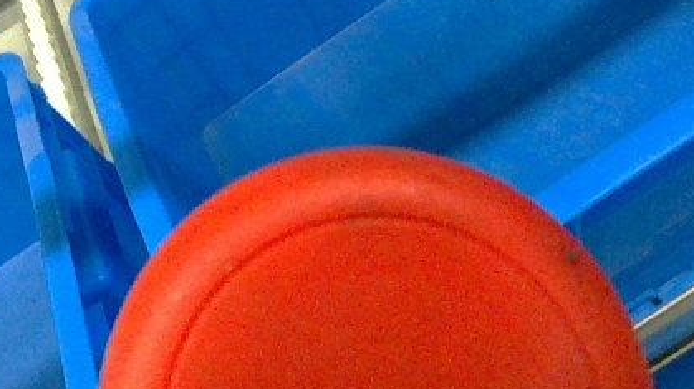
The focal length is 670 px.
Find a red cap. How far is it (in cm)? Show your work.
Location: (370, 341)
Edge pixels: (111, 340), (635, 340)
Size in pixels = 635 - 111 = 524 px
Real size ~ 5.5 cm
Distance from the camera = focal length * real size / size in pixels = 670 * 5.5 / 524 = 7.0 cm
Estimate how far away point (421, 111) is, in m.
0.47
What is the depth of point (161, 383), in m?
0.07
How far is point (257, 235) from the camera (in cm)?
7.0
